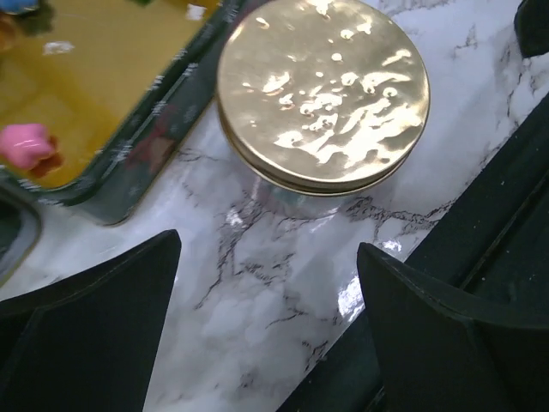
**quick check: the gold lid left or right of the tool tip**
Right

**Does the TCP fall short of the gold lid after 0.08 metres along its heading? True or false?**
False

